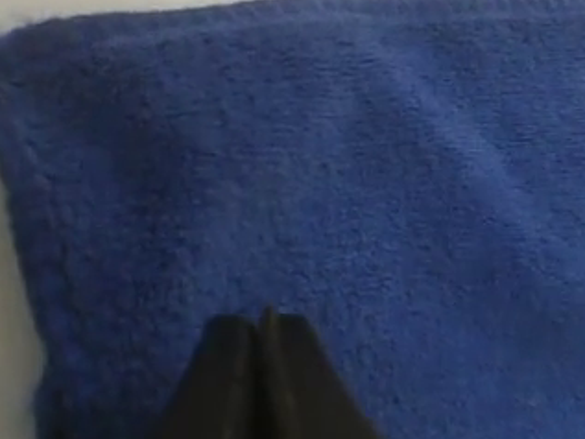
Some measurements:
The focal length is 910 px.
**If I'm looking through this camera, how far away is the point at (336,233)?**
The camera is 15.8 centimeters from the point at (336,233).

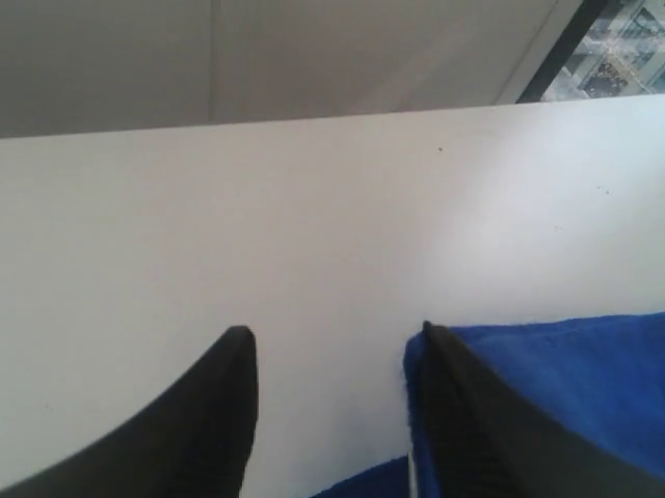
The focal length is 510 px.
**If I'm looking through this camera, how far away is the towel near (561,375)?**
The camera is 27.8 centimeters from the towel near (561,375).

